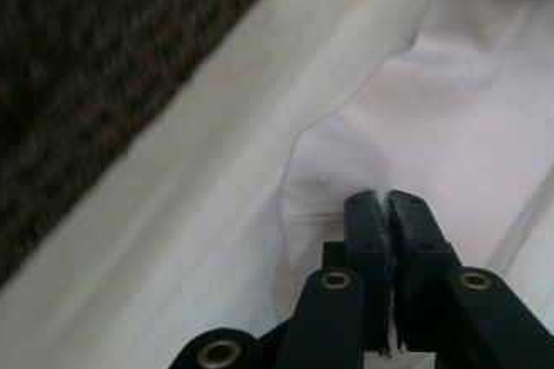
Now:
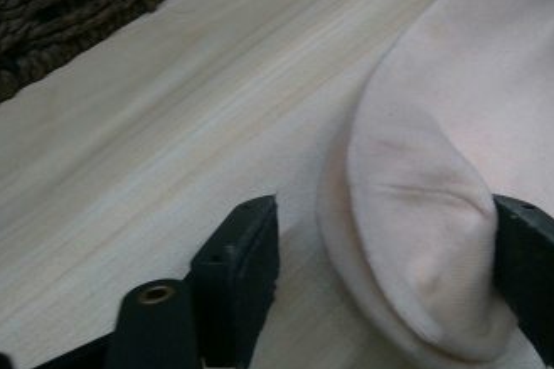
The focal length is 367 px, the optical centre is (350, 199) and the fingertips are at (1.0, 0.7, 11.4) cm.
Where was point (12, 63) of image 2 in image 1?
[31, 229]
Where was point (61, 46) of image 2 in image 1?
[62, 204]
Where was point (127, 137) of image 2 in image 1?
[127, 264]
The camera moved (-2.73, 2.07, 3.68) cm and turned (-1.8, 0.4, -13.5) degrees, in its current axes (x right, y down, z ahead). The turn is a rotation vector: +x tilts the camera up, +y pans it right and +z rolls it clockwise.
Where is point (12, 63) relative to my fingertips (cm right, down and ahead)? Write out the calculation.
In image 1: (31, 229)
Lens distortion: small
Corrected for the turn = (31, 229) rotated by (1.8, -0.4, 13.5) degrees = (29, 142)
Parallax in y = 142 - 63 = 79 px
Pixels from centre = 142 - 199 = -57 px
Depth = (focal length * move down - pixels from centre * move ahead) / parallax = (367 * 2.07 - (-57) * 3.68) / 79 = (759.69 - (-209.76)) / 79 = 969.45 / 79 = 12.3 cm
Right of the camera = (x - centre x) * depth / focal length = (12 - 350) * 12.3 / 367 = -11.3 cm
Down from the camera = (y - centre y) * depth / focal length = (63 - 199) * 12.3 / 367 = -4.6 cm
From the fingertips = (right, down, depth) - fingertips = (-11.3, -4.6, 12.3) - (1.0, 0.7, 11.4) = (-12.3, -5.3, 0.9) cm
Is that point where the fingertips would close? no
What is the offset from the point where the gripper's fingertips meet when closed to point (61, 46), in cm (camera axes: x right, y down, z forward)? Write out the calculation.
In image 1: (62, 204)
Lens distortion: small
Corrected for the turn = (62, 204) rotated by (1.8, -0.4, 13.5) degrees = (65, 124)
Parallax in y = 124 - 46 = 78 px
Pixels from centre = 124 - 199 = -75 px
Depth = (focal length * move down - pixels from centre * move ahead) / parallax = (367 * 2.07 - (-75) * 3.68) / 78 = (759.69 - (-276)) / 78 = 1035.69 / 78 = 13.3 cm
Right of the camera = (x - centre x) * depth / focal length = (61 - 350) * 13.3 / 367 = -10.5 cm
Down from the camera = (y - centre y) * depth / focal length = (46 - 199) * 13.3 / 367 = -5.5 cm
From the fingertips = (right, down, depth) - fingertips = (-10.5, -5.5, 13.3) - (1.0, 0.7, 11.4) = (-11.5, -6.2, 1.9) cm
Is that point where the fingertips would close? no
